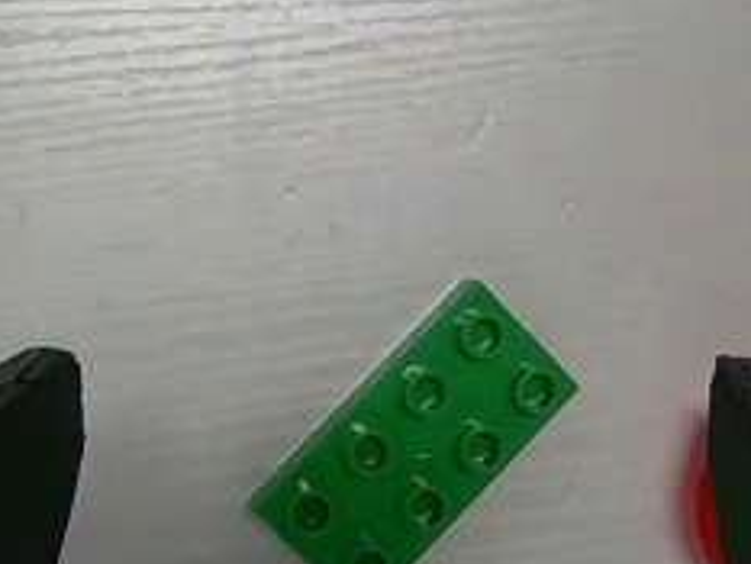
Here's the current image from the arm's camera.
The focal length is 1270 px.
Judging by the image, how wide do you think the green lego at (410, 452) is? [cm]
3.3 cm
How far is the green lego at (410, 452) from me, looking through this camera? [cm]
25.1 cm
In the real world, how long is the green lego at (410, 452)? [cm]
6.2 cm
